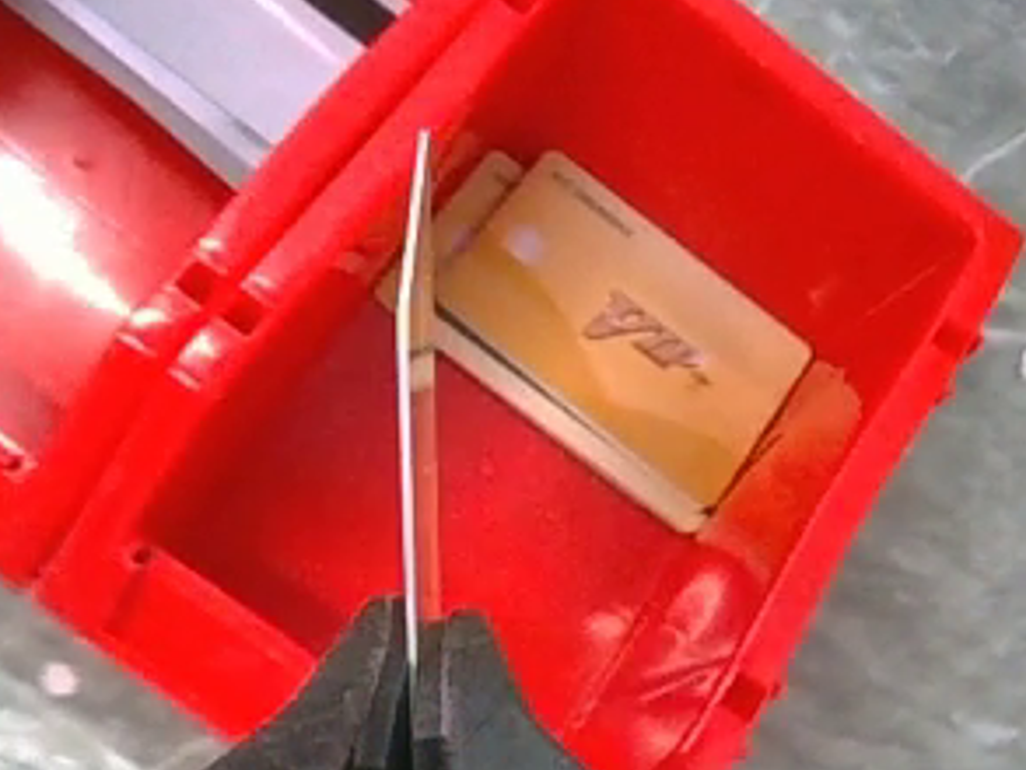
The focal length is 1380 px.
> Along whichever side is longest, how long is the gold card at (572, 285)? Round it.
The estimate for the length of the gold card at (572, 285) is 0.09 m.
